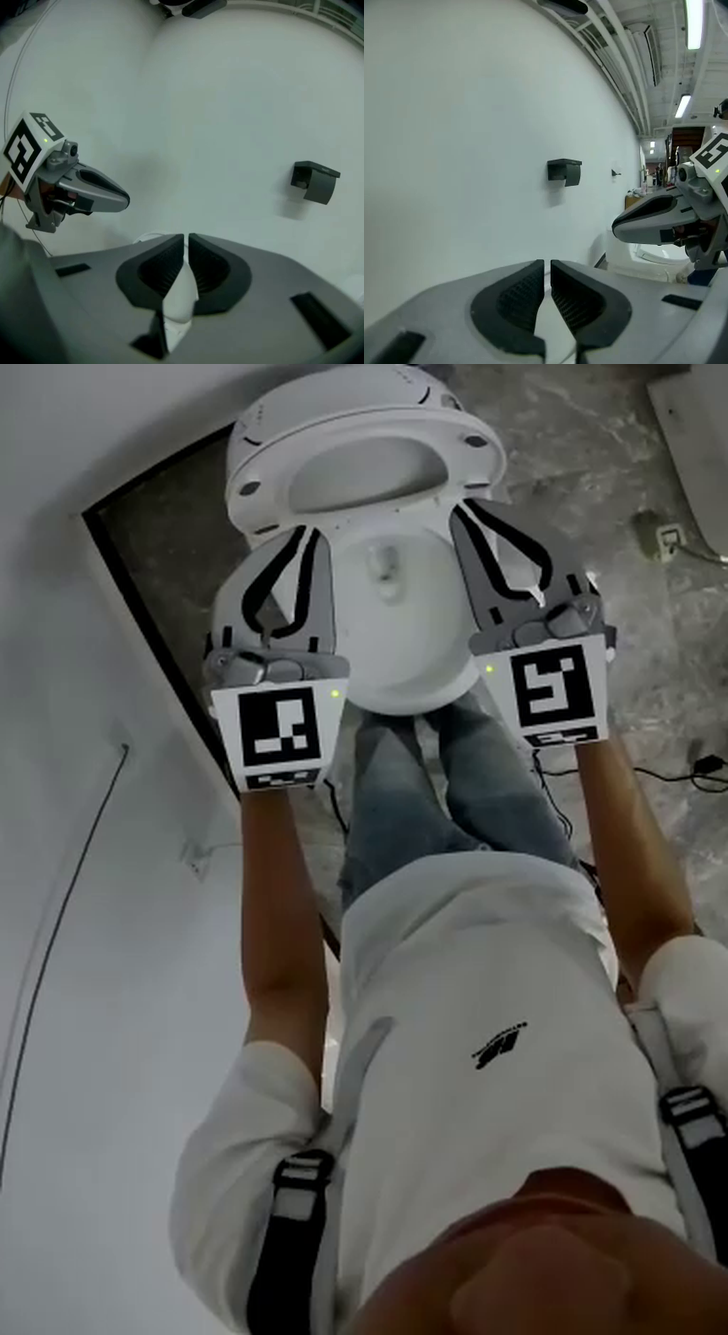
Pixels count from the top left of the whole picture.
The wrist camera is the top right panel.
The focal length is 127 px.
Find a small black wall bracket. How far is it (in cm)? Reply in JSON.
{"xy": [566, 170], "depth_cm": 57.3}
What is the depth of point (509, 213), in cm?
49.7
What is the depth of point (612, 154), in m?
1.395
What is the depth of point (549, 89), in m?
0.598
